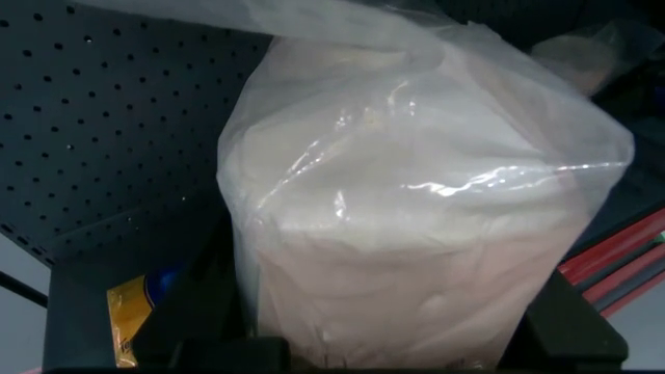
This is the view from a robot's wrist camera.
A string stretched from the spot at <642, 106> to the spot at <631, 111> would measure 3.1 centimetres.
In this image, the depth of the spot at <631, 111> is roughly 60.4 centimetres.
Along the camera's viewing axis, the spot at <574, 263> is 41.4 centimetres out.
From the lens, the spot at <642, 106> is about 61.2 centimetres away.
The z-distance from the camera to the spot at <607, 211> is 45.3 centimetres.
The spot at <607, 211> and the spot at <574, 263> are 10.4 centimetres apart.
